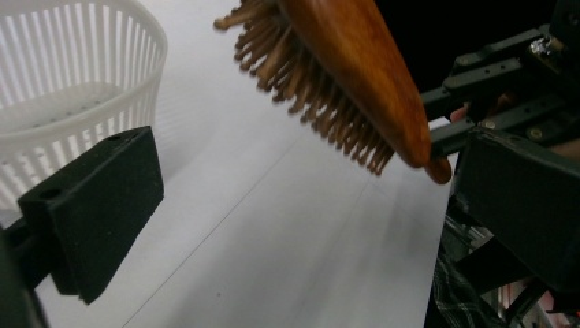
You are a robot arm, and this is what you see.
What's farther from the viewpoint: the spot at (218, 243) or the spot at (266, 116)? It would be the spot at (266, 116).
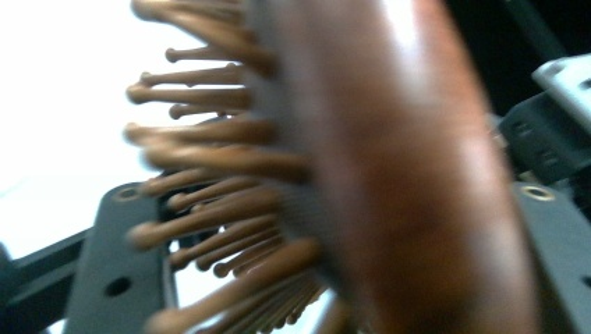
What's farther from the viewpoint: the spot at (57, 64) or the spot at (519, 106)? It would be the spot at (57, 64).
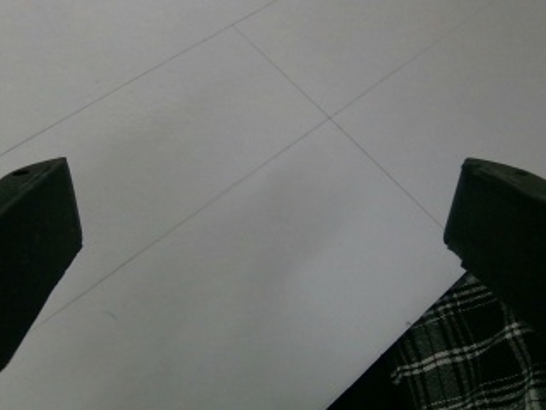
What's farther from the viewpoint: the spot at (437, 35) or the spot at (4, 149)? It would be the spot at (437, 35).
